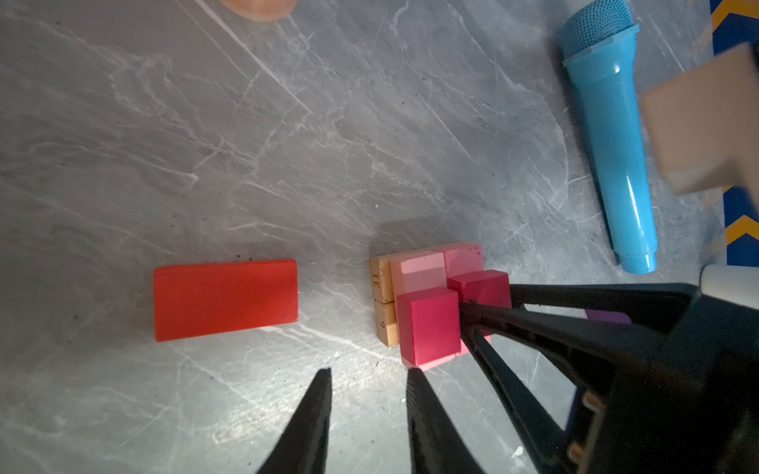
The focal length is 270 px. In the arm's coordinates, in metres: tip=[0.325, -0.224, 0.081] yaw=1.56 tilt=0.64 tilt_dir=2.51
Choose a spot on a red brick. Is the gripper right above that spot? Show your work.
Red brick: pixel (225, 299)
Spot straight below the gripper: (320, 329)
Gap right in the picture: about -0.048 m
Gap up in the picture: about 0.023 m
Picture right, in the arm's axes = (cos(yaw), sin(yaw)) = (cos(1.56), sin(1.56)) = (0.011, 1.000)
Picture up, in the arm's axes = (-sin(yaw), cos(yaw)) = (-1.000, 0.011)
Move = gap right * picture right + gap up * picture up = -0.048 * (0.011, 1.000) + 0.023 * (-1.000, 0.011) = (-0.024, -0.048) m
Target = tip + move = (0.325, -0.224) + (-0.024, -0.048) = (0.301, -0.272) m
Distance to move = sqrt((-0.024)^2 + (-0.048)^2) = 0.054 m
Lined up (within 0.02 m)? 0.054 >= 0.02, so no
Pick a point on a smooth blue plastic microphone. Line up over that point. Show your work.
Smooth blue plastic microphone: pixel (608, 143)
Spot straight below the gripper: (320, 329)
Gap right in the picture: about 0.253 m
Gap up in the picture: about 0.132 m
Picture right, in the arm's axes = (cos(yaw), sin(yaw)) = (cos(1.56), sin(1.56)) = (0.011, 1.000)
Picture up, in the arm's axes = (-sin(yaw), cos(yaw)) = (-1.000, 0.011)
Move = gap right * picture right + gap up * picture up = 0.253 * (0.011, 1.000) + 0.132 * (-1.000, 0.011) = (-0.129, 0.254) m
Target = tip + move = (0.325, -0.224) + (-0.129, 0.254) = (0.196, 0.030) m
Distance to move = sqrt((-0.129)^2 + 0.254^2) = 0.285 m
Lined up before moving (within 0.02 m)? 0.285 >= 0.02, so no
